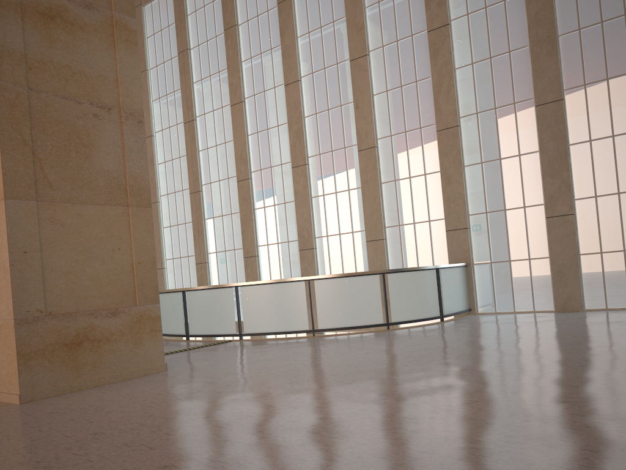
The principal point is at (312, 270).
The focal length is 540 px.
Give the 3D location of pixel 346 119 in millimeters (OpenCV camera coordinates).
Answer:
(1312, -5935, 21306)

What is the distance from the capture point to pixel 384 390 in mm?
7742

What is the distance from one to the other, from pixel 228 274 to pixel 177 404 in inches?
700

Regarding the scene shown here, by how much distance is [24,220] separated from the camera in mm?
9527

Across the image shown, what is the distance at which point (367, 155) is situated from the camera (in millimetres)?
20607

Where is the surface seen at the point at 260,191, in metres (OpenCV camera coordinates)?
(-2.34, -3.54, 24.18)

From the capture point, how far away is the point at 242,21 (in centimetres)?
2442

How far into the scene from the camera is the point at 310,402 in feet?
24.2

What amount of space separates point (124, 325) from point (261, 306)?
5811mm

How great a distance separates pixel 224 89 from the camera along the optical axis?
25285 mm

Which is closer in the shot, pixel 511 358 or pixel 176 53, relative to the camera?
pixel 511 358

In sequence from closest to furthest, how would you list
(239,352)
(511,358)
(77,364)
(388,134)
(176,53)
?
(511,358), (77,364), (239,352), (388,134), (176,53)

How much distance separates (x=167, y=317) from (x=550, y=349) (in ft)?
43.1

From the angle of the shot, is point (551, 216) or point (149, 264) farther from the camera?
point (551, 216)

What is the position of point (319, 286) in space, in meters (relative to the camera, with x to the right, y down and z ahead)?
(0.19, 0.45, 15.80)

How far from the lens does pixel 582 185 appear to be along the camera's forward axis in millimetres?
16330

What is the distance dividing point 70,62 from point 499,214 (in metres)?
13.3

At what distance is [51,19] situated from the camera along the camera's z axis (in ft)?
33.7

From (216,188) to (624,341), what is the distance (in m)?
19.6

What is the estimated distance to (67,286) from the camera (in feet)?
33.1

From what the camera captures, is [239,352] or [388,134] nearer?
[239,352]

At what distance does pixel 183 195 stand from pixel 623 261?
19710 millimetres

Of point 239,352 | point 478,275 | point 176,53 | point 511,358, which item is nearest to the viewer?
point 511,358
